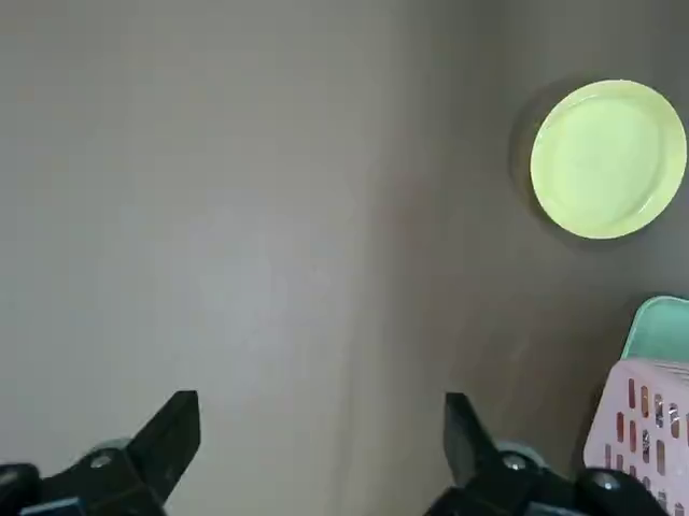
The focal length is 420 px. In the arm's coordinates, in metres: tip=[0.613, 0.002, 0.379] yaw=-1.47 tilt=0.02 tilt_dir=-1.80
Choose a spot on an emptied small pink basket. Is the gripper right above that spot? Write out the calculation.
Emptied small pink basket: pixel (640, 429)
Going straight down, the gripper lands at: (339, 264)
Gap right in the image ~ 0.321 m
Gap up in the image ~ -0.163 m
Image right, in the arm's axes = (cos(yaw), sin(yaw)) = (cos(-1.47), sin(-1.47)) = (0.101, -0.995)
Image up, in the arm's axes = (-sin(yaw), cos(yaw)) = (0.995, 0.101)
Move = gap right * image right + gap up * image up = 0.321 * (0.101, -0.995) + (-0.163) * (0.995, 0.101) = (-0.130, -0.336) m
Target = tip + move = (0.613, 0.002) + (-0.130, -0.336) = (0.483, -0.334) m
Distance to move = sqrt((-0.130)**2 + (-0.336)**2) = 0.360 m
Lined up (within 0.02 m)? 0.360 >= 0.02, so no
